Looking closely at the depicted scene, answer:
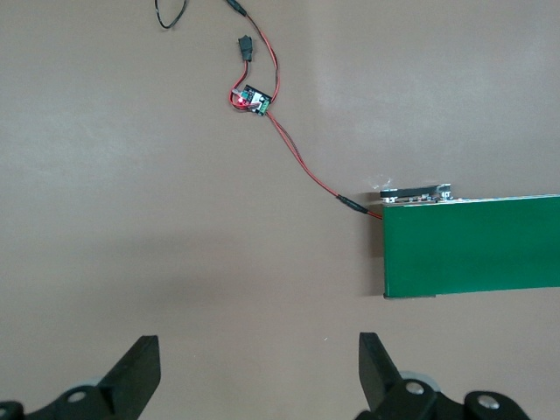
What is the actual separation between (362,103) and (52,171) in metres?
0.56

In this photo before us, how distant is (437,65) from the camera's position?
0.56 metres

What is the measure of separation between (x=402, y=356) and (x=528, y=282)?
0.25 metres

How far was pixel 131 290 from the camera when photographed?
0.62 m

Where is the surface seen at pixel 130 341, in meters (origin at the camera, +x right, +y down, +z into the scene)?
(-0.288, 0.242, 0.638)

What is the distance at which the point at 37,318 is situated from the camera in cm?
63.4

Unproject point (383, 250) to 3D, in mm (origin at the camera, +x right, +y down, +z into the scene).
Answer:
(163, 60, 549)

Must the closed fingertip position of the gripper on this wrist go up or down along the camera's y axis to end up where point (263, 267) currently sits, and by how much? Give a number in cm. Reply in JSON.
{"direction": "down", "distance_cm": 3.5}

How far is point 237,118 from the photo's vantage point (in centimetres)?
58.0

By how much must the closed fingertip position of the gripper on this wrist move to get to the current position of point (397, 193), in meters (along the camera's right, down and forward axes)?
(0.190, -0.093, 0.364)

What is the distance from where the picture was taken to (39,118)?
0.58 metres

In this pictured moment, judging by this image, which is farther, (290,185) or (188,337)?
(188,337)

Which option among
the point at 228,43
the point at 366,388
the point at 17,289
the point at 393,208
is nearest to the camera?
the point at 366,388

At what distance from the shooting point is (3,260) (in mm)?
619

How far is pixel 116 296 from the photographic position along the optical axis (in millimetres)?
626

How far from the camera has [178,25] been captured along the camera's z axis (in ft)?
1.84

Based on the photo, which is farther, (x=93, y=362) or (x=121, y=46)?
(x=93, y=362)

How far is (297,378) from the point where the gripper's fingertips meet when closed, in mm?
543

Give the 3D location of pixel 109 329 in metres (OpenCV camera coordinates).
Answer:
(-0.327, 0.218, 0.635)

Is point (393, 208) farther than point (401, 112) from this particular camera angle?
No

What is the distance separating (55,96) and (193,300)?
16.92 inches

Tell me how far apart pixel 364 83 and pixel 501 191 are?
30.6 centimetres

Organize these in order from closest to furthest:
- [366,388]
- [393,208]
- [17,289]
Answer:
[366,388] < [393,208] < [17,289]

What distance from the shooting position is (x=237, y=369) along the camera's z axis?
64.3 cm

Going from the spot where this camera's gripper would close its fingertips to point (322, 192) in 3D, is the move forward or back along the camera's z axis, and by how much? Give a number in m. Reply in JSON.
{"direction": "forward", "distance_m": 0.431}

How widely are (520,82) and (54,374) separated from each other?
1.00 m

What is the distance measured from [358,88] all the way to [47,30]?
0.53m
